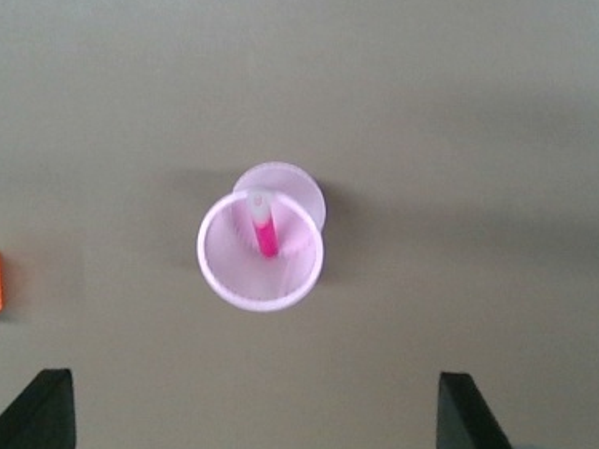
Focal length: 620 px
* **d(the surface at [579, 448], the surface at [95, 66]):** 0.54 m
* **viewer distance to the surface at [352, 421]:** 0.59 m
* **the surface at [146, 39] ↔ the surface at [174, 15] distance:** 0.03 m
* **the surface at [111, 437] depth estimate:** 0.62 m
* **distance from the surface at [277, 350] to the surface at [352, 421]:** 0.10 m
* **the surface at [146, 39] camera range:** 0.50 m
